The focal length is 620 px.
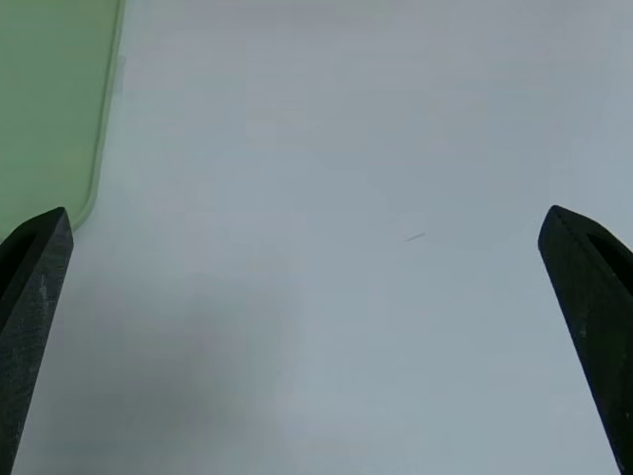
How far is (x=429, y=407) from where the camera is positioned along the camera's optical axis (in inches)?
13.68

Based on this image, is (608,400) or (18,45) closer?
(608,400)

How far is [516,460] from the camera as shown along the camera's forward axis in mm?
343

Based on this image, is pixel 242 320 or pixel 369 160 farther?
pixel 369 160

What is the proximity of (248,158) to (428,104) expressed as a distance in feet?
0.421

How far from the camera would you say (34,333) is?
0.095 meters

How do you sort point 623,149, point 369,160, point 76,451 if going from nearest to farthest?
point 76,451 → point 369,160 → point 623,149

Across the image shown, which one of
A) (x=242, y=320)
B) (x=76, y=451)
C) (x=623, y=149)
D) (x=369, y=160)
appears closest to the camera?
(x=76, y=451)

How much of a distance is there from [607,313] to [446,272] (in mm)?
283

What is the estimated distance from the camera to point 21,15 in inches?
15.92

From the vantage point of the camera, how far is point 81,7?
413 mm

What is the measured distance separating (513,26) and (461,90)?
72 millimetres

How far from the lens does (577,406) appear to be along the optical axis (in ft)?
1.181

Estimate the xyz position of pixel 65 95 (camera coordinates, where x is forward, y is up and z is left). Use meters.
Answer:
(0.387, 0.092, 0.163)

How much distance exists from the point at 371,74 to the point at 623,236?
19.1 centimetres

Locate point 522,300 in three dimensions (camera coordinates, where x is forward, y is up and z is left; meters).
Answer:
(0.379, -0.038, -0.121)

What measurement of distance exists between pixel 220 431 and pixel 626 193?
29.7cm

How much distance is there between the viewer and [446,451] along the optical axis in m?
0.340

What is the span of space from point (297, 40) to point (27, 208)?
21.3 centimetres

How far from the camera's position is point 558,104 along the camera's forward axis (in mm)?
438

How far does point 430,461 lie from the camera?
336 millimetres

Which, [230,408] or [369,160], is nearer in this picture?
[230,408]

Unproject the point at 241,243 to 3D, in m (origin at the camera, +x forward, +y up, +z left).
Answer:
(0.368, -0.004, 0.046)
